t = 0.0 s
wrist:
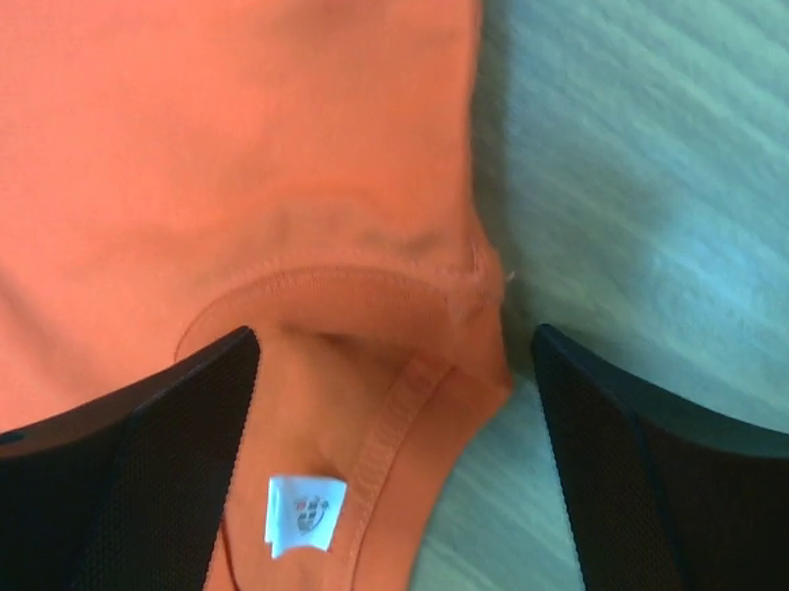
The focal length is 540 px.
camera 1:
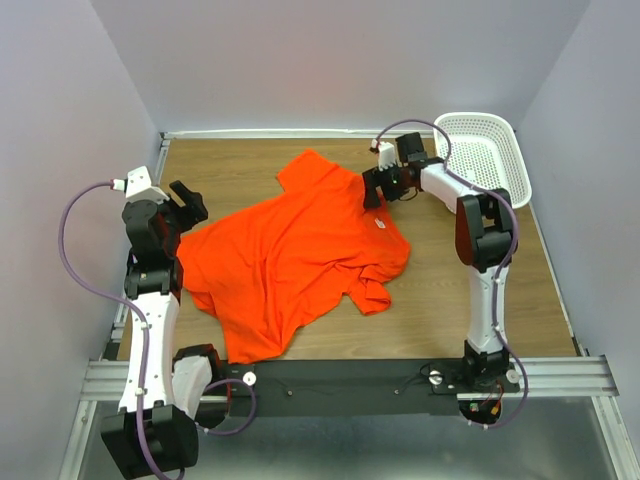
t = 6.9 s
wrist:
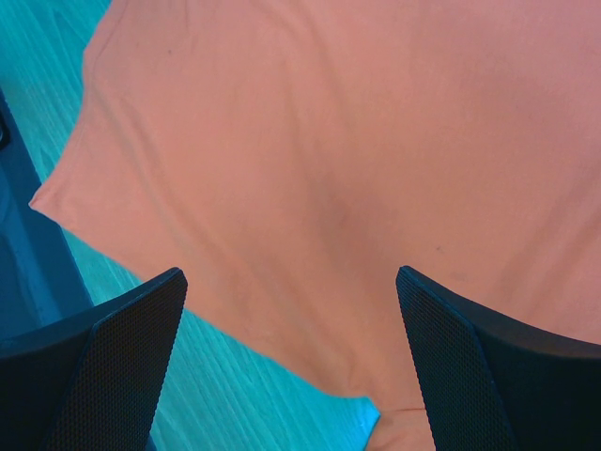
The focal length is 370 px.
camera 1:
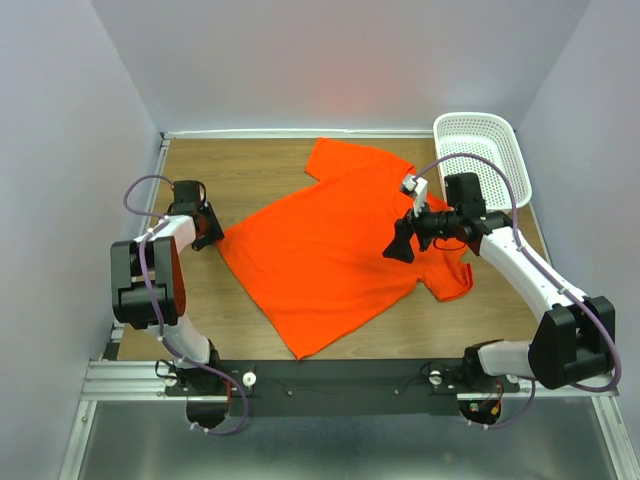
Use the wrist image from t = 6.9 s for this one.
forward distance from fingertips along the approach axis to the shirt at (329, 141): 6 inches
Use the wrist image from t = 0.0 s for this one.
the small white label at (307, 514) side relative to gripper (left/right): left
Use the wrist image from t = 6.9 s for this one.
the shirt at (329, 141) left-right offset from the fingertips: right 1 inch
